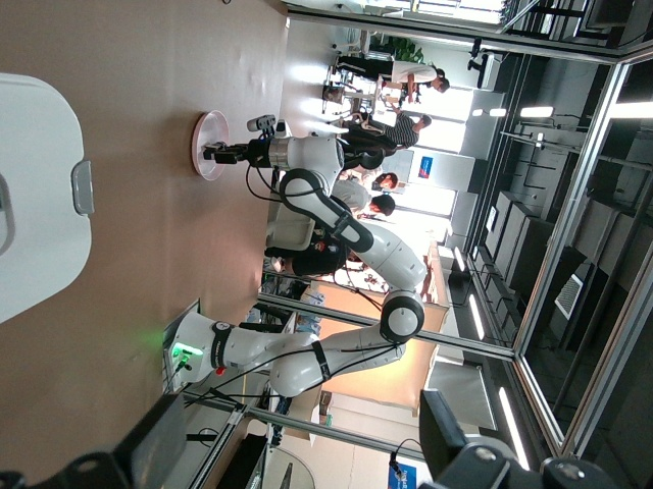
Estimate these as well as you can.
Prompt: What's the range from the camera to the pink plate? If it isn't there, say "skip".
Response: about 39.9 in

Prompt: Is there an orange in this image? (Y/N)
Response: N

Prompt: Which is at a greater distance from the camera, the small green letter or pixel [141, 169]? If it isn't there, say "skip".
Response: skip

